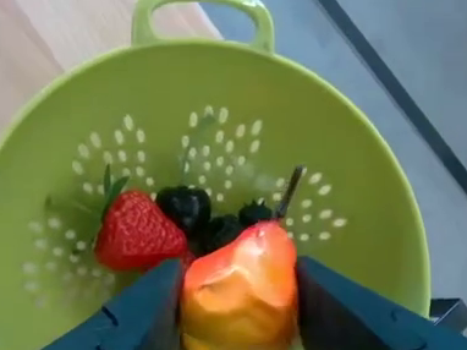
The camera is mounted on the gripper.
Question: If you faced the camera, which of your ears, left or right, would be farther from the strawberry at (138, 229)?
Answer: left

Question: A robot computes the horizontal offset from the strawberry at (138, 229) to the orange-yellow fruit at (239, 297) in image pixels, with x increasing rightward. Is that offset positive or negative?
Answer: positive

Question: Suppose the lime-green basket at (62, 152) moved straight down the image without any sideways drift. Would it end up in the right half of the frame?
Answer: no

